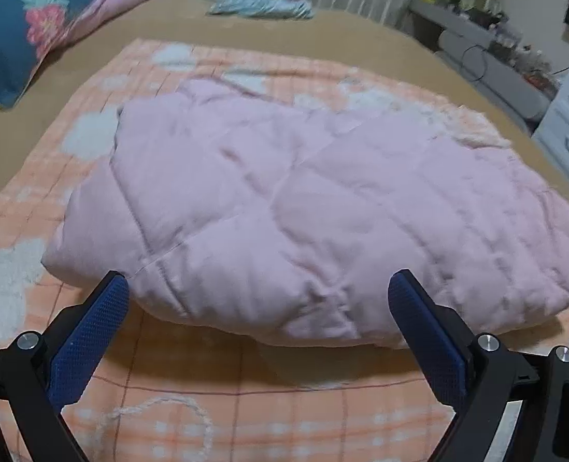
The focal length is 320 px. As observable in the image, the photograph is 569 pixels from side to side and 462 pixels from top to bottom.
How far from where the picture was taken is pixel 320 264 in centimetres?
18.8

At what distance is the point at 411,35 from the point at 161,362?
331.4 cm

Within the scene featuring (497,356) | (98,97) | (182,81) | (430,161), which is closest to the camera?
(497,356)

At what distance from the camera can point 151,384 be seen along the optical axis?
196 millimetres

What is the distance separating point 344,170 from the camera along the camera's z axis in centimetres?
24.5

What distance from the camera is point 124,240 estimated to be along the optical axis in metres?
0.150

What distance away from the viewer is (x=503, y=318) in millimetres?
239

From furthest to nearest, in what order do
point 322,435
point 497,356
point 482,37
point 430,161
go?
1. point 482,37
2. point 430,161
3. point 322,435
4. point 497,356

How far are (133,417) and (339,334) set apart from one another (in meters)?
0.152

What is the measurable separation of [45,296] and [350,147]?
0.292m

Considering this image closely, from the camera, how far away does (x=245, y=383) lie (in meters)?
0.216

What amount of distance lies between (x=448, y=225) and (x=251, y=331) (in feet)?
0.560

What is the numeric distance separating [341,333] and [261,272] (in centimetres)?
6.7

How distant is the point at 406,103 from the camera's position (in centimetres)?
65.2

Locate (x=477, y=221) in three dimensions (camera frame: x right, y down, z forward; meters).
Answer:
(0.176, -0.002, 0.253)

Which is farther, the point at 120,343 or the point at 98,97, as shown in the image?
the point at 98,97

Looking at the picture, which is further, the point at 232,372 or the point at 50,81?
the point at 50,81

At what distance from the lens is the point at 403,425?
219 millimetres

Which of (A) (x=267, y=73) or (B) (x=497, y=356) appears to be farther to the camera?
(A) (x=267, y=73)

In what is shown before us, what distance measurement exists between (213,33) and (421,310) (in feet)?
2.916

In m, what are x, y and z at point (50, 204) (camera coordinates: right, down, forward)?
(-0.244, -0.020, 0.269)

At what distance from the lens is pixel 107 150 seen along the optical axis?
34.8 centimetres

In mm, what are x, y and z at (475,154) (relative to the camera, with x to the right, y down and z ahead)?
(284, -101, 399)
